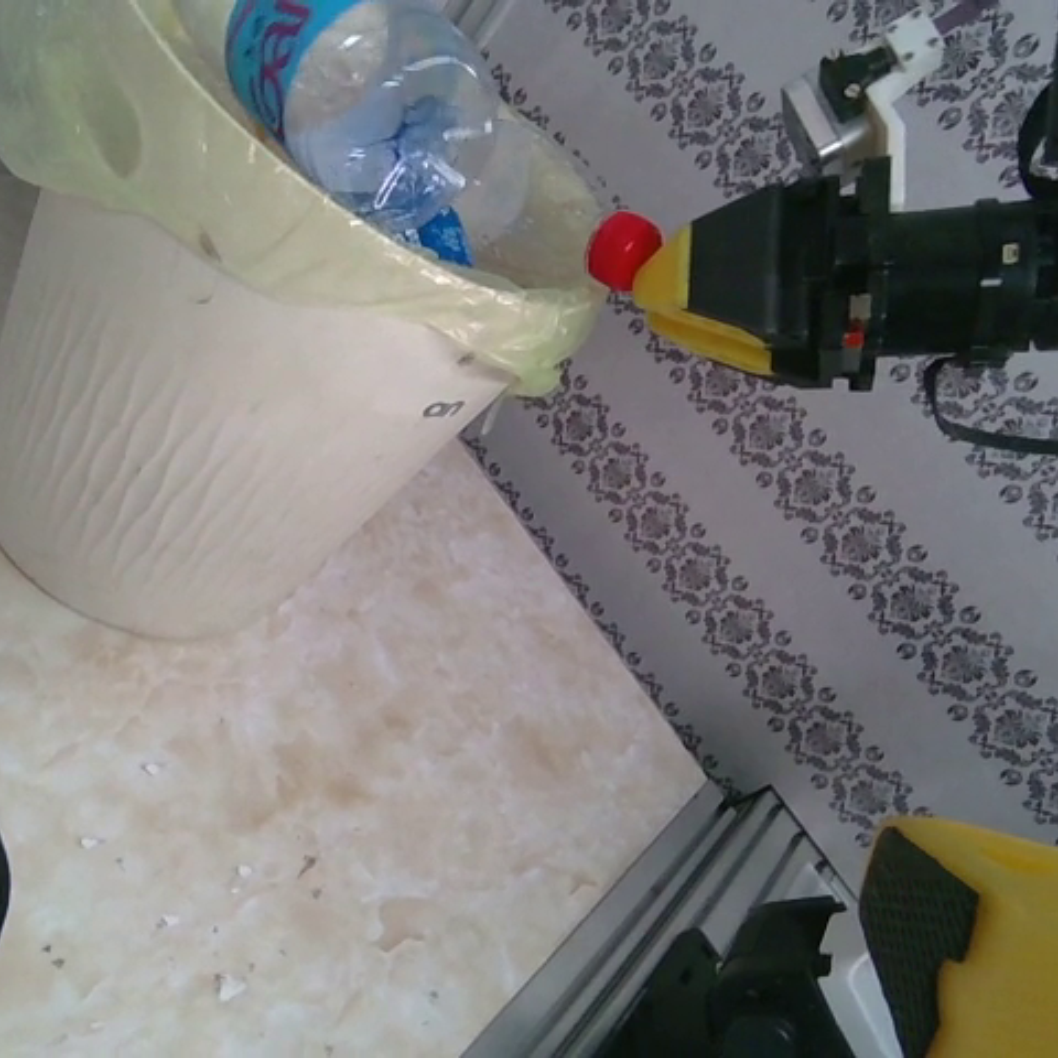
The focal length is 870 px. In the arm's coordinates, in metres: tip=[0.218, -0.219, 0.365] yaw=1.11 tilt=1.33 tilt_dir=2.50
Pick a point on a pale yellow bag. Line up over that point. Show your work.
Pale yellow bag: pixel (67, 133)
Where the gripper would land: below the image
Error right in the image ≈ -0.101 m
Error up in the image ≈ 0.296 m
Image right, in the arm's axes = (cos(yaw), sin(yaw)) = (cos(1.11), sin(1.11)) = (0.445, 0.896)
Image up, in the arm's axes = (-sin(yaw), cos(yaw)) = (-0.896, 0.445)
Move = error right × image right + error up × image up = -0.101 × (0.445, 0.896) + 0.296 × (-0.896, 0.445) = (-0.310, 0.041) m
Target = tip + move = (0.218, -0.219) + (-0.310, 0.041) = (-0.092, -0.178) m
Distance to move = √((-0.310)² + 0.041²) = 0.313 m
Lined up before moving (within 0.02 m)? 0.313 ≥ 0.02, so no
